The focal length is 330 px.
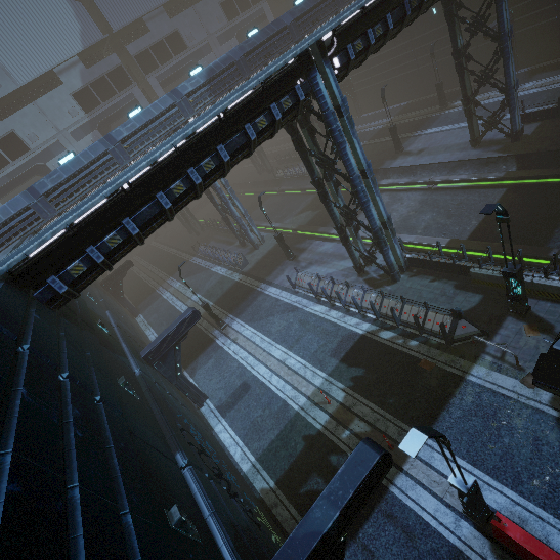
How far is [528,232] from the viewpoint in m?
18.1

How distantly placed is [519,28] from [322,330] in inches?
1250

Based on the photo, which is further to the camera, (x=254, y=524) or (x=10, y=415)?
(x=254, y=524)

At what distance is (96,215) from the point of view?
9270 millimetres

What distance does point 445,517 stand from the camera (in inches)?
395

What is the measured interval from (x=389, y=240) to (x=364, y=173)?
3979 mm

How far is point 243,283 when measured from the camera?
2712 centimetres

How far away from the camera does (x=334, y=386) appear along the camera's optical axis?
50.5 ft

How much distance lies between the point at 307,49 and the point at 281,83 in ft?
6.39

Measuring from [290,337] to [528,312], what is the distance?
1116 centimetres

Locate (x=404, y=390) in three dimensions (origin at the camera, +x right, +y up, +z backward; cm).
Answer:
(508, -455, -1363)

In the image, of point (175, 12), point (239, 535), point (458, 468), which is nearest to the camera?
point (239, 535)

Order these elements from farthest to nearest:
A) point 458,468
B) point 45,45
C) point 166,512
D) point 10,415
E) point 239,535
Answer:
point 45,45, point 458,468, point 239,535, point 166,512, point 10,415

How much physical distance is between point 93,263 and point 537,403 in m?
15.0

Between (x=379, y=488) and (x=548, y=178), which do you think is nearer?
(x=379, y=488)

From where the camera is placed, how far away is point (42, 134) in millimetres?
38948

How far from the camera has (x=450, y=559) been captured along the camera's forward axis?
9.31 meters

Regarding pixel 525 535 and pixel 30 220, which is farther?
pixel 30 220

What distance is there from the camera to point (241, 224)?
28.9 meters

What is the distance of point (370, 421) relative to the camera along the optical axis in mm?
13376

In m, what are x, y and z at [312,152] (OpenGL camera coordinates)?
(1.51, 6.05, -15.76)

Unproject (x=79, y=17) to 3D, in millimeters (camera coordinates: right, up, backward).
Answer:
(-24420, 31755, -39086)

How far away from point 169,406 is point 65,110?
44108 millimetres
